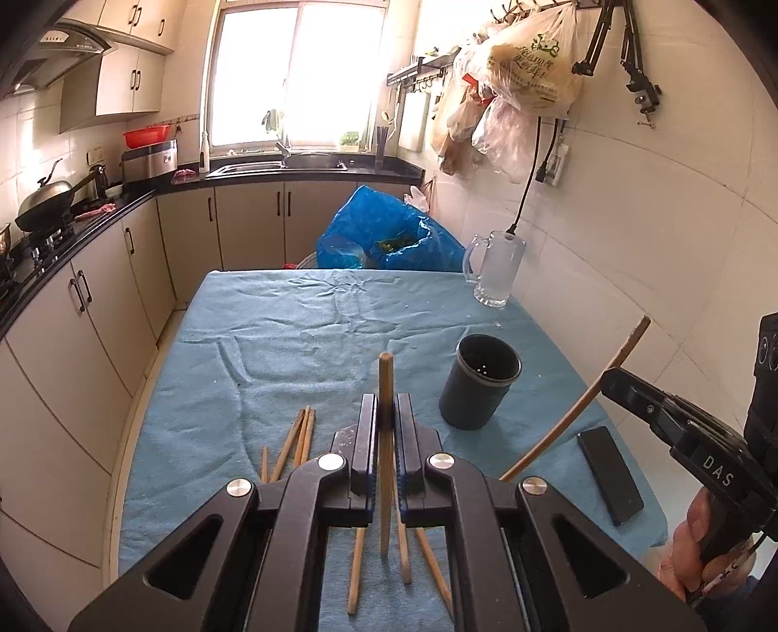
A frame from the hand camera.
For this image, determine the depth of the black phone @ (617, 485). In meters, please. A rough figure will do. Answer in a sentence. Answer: Relative to the camera, the black phone @ (617, 485) sits at a depth of 0.28 meters.
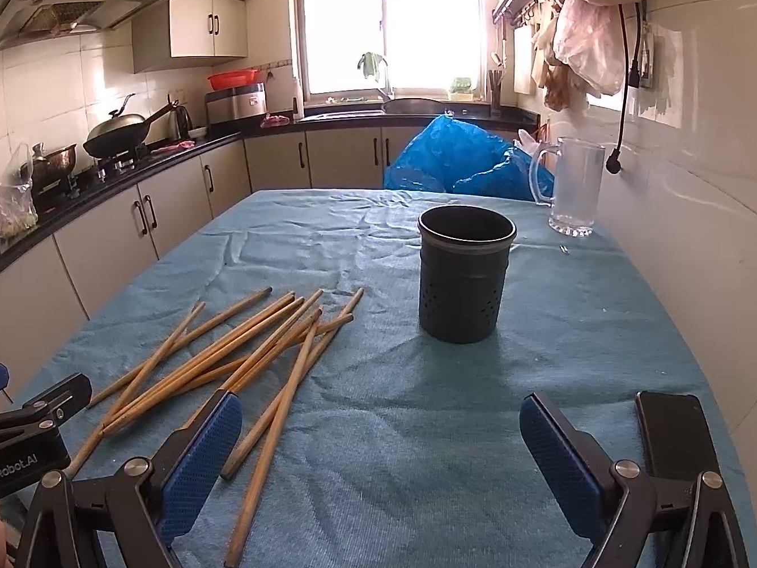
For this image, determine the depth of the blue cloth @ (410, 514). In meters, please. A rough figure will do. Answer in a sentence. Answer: Relative to the camera, the blue cloth @ (410, 514) sits at a depth of 0.17 meters.
